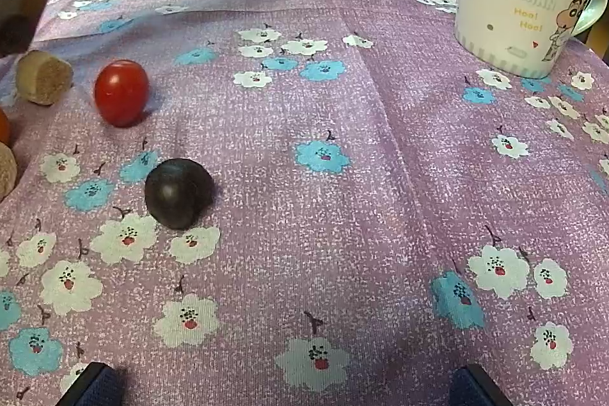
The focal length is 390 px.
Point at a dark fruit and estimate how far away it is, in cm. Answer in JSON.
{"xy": [180, 188], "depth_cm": 13.4}
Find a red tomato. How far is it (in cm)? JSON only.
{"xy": [119, 93], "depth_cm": 16.0}
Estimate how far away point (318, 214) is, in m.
0.145
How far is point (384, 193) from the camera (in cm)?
15.1
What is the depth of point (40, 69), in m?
0.174
